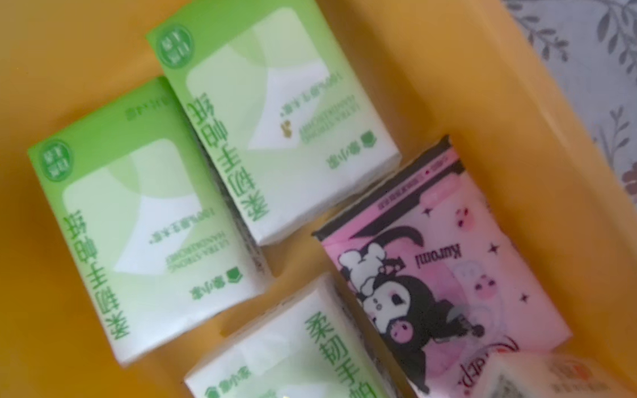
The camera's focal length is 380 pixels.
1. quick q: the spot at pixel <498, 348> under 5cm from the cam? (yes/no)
No
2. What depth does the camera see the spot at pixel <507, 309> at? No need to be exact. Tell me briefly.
Roughly 11cm from the viewpoint.
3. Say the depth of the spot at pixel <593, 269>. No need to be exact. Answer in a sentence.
The spot at pixel <593, 269> sits about 9cm away.
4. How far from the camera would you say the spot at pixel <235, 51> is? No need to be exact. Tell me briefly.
Maybe 12cm.
